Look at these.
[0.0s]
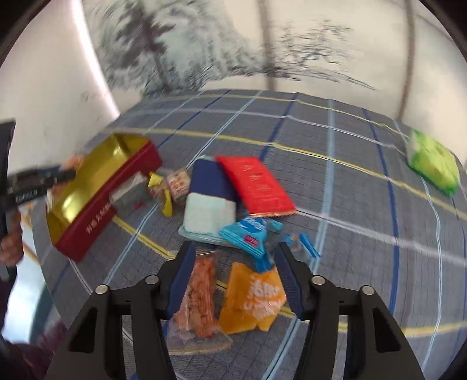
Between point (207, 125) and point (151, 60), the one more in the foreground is point (207, 125).
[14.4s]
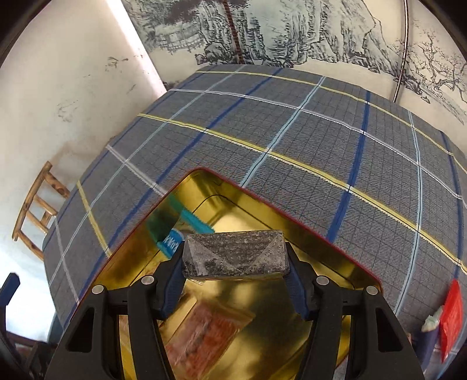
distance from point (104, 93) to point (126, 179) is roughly 73.7 centimeters
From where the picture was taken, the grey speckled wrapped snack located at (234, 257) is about 9.7 centimeters away.
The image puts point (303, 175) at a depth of 18.1 centimeters.
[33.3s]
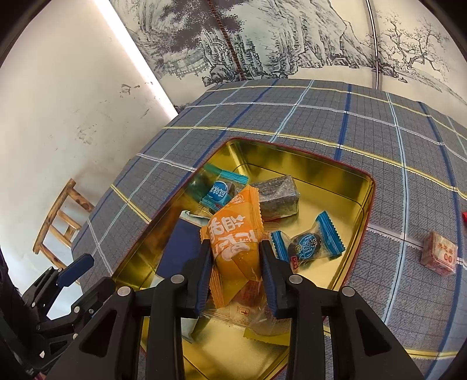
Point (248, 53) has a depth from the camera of 48.3 centimeters.
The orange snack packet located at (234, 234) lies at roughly 10.1 centimeters from the camera.
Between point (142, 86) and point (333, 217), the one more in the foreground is point (333, 217).
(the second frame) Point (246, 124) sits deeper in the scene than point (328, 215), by 8.9 centimeters.
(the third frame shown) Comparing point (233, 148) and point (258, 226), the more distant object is point (233, 148).
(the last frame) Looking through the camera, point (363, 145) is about 20.3 centimeters away.
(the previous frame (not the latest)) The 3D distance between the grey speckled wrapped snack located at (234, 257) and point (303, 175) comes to 12.6 centimeters.
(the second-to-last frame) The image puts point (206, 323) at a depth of 11.1 centimeters.
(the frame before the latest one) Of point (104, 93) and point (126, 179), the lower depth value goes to point (126, 179).
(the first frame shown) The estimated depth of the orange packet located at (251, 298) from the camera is 11.8 centimeters.
